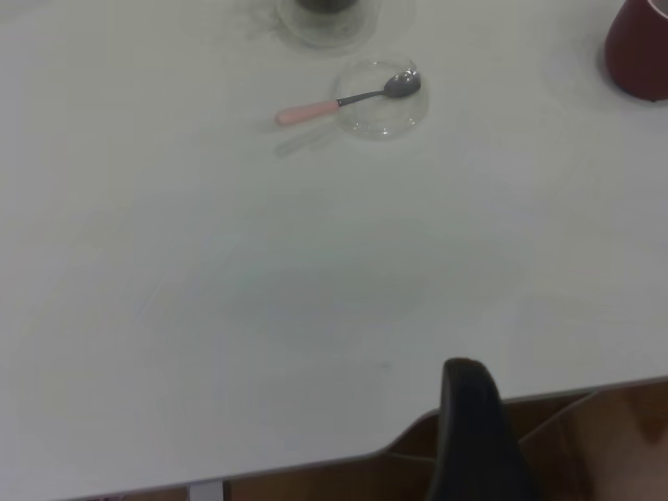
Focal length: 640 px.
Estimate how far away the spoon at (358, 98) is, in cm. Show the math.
True size ≈ 13.2 cm
Opposite edges: (280, 124), (419, 79)
Size in the image = sqrt((419 - 280)^2 + (124 - 79)^2) = 146 px
Depth = focal length * true size / size in the image = 640 * 13.2 / 146 = 57.9 cm
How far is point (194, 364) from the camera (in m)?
0.477
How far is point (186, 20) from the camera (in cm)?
62.6
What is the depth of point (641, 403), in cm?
128.1
